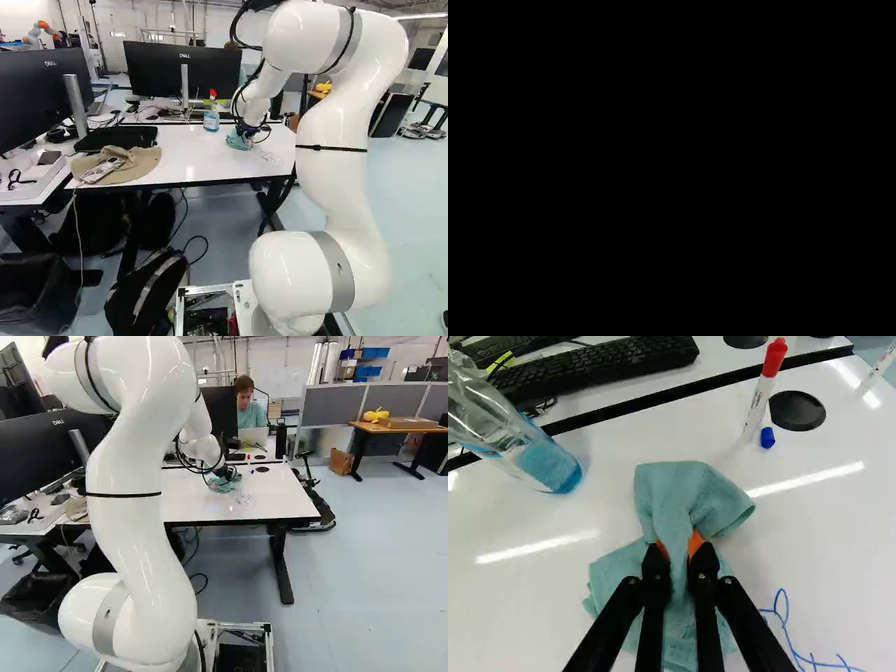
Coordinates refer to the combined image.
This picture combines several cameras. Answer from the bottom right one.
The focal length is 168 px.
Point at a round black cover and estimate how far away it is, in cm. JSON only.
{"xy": [796, 412], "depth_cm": 26.0}
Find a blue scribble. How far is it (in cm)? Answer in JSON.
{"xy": [788, 634], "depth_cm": 16.7}
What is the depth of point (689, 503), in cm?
14.8
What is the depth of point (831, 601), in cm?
17.3
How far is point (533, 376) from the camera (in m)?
0.315
